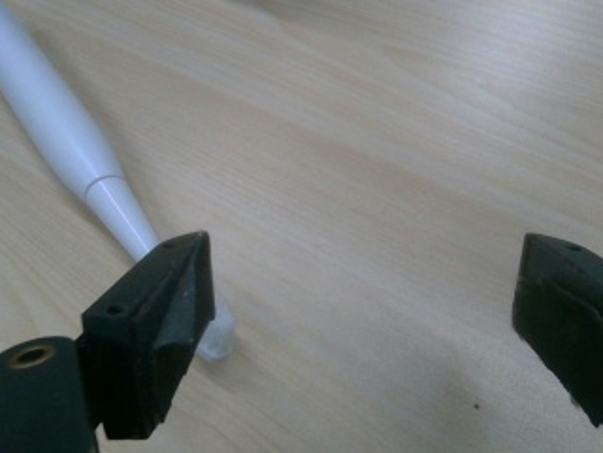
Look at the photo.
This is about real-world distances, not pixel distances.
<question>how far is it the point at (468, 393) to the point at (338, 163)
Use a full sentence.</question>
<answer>The distance separating the point at (468, 393) and the point at (338, 163) is roughly 10.1 cm.</answer>
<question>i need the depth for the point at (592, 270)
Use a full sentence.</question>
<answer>The camera is separated from the point at (592, 270) by 7.1 cm.</answer>
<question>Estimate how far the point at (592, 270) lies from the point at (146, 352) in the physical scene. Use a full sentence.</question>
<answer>In the real scene, the point at (146, 352) and the point at (592, 270) are separated by 7.9 cm, point to point.</answer>
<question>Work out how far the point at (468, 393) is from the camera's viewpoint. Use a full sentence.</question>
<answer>Looking through the camera, the point at (468, 393) is about 12.7 cm away.</answer>
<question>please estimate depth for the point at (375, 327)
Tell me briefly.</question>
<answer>The point at (375, 327) is at a depth of 14.0 cm.</answer>
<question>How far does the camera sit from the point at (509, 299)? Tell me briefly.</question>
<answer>The camera depth at the point at (509, 299) is 14.1 cm.</answer>
